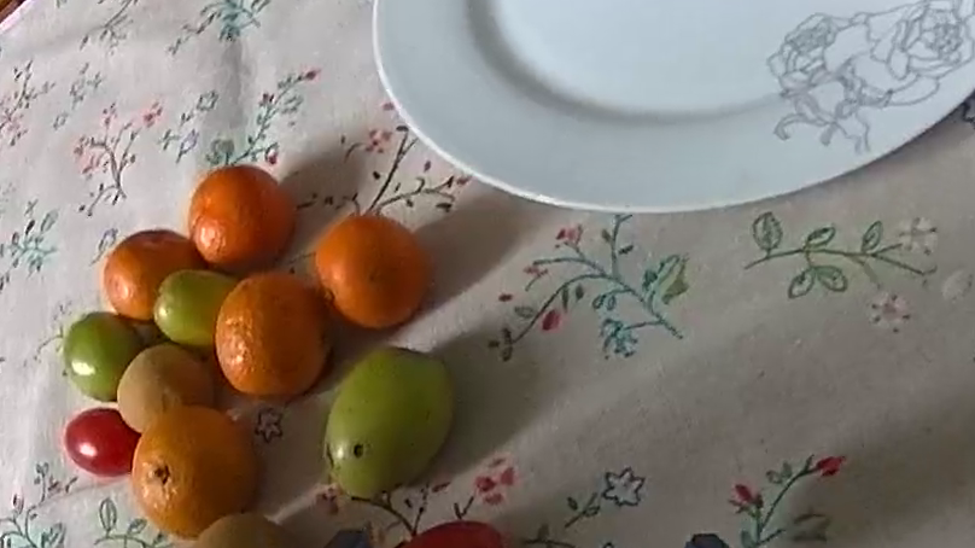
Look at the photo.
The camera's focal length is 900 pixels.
Is the green pear-shaped fruit near column 391, row 414 too big across to fit between gripper fingers set to 0.01 m? True or false? true
To bring the red cherry tomato near column 97, row 436 to the green pear-shaped fruit near column 391, row 414, should the robot move it toward the left or the right side of the image? right
